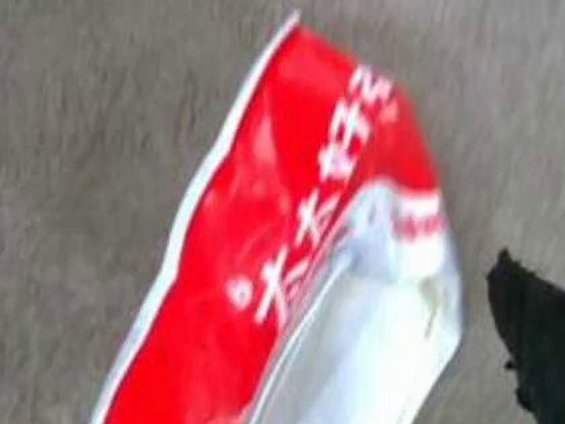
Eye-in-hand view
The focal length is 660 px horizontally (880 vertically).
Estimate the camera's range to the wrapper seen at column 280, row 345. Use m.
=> about 0.185 m
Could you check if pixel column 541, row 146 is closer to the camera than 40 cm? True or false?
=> true
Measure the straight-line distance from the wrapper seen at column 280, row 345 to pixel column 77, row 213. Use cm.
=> about 13.8 cm
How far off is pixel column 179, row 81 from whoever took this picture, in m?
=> about 0.285 m
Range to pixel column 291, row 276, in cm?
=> about 23.4 cm
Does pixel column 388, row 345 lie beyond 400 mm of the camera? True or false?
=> false
